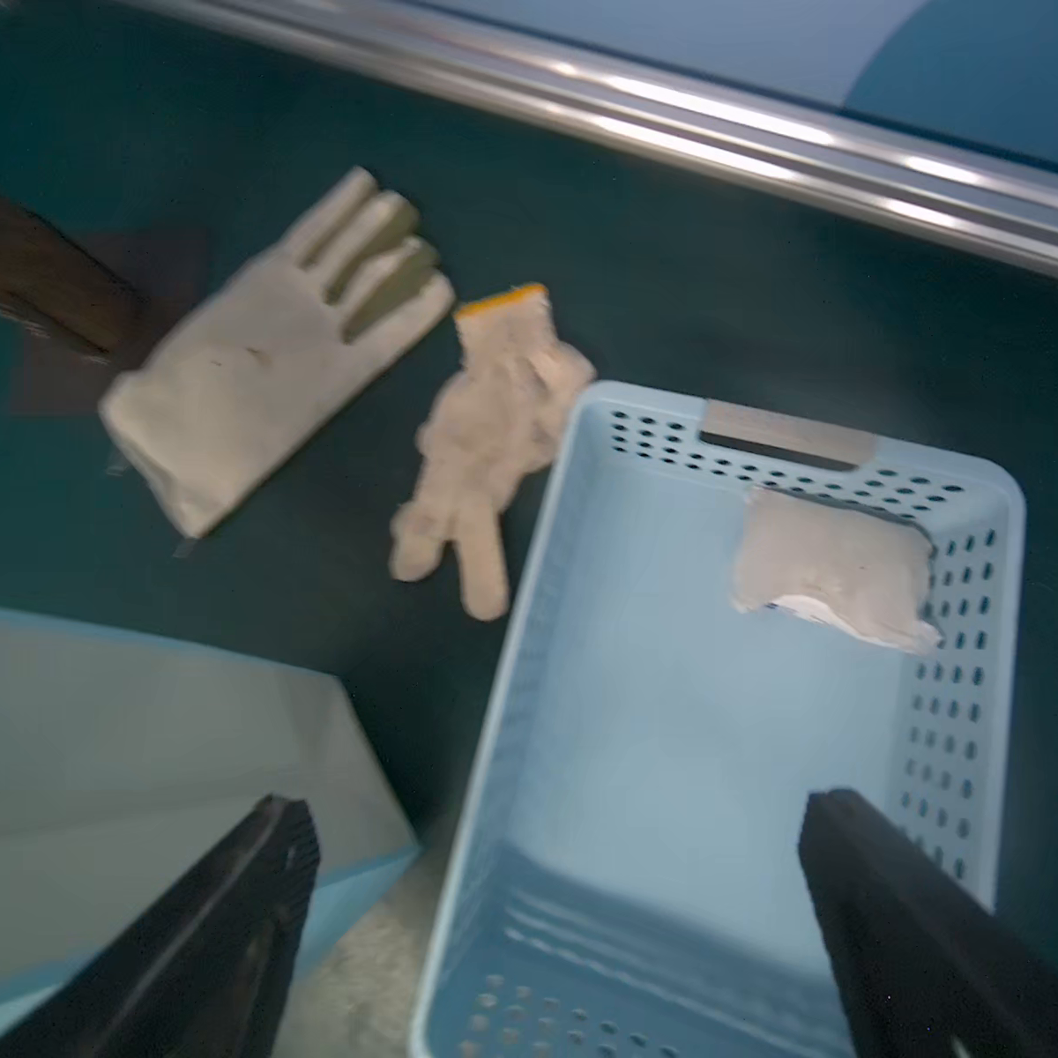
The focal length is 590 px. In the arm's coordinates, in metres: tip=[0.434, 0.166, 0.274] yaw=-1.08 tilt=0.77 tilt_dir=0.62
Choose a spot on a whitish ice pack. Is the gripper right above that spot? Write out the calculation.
Whitish ice pack: pixel (830, 577)
Going straight down, the gripper lands at: (604, 730)
Offset right in the image ≈ 0.125 m
Offset up in the image ≈ 0.077 m
Image right, in the arm's axes = (cos(yaw), sin(yaw)) = (cos(-1.08), sin(-1.08)) = (0.471, -0.882)
Image up, in the arm's axes = (-sin(yaw), cos(yaw)) = (0.882, 0.471)
Move = offset right * image right + offset up * image up = 0.125 * (0.471, -0.882) + 0.077 * (0.882, 0.471) = (0.127, -0.074) m
Goal = tip + move = (0.434, 0.166) + (0.127, -0.074) = (0.561, 0.092) m
Length of the move = sqrt(0.127^2 + (-0.074)^2) = 0.147 m
Lined up (within 0.02 m)? 0.147 >= 0.02, so no
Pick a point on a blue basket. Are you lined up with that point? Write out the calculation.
Blue basket: pixel (969, 587)
Going straight down, the gripper lands at: (604, 730)
Offset right in the image ≈ 0.183 m
Offset up in the image ≈ 0.068 m
Image right, in the arm's axes = (cos(yaw), sin(yaw)) = (cos(-1.08), sin(-1.08)) = (0.471, -0.882)
Image up, in the arm's axes = (-sin(yaw), cos(yaw)) = (0.882, 0.471)
Move = offset right * image right + offset up * image up = 0.183 * (0.471, -0.882) + 0.068 * (0.882, 0.471) = (0.146, -0.129) m
Goal = tip + move = (0.434, 0.166) + (0.146, -0.129) = (0.580, 0.037) m
Length of the move = sqrt(0.146^2 + (-0.129)^2) = 0.195 m
Lined up (within 0.02 m)? 0.195 >= 0.02, so no
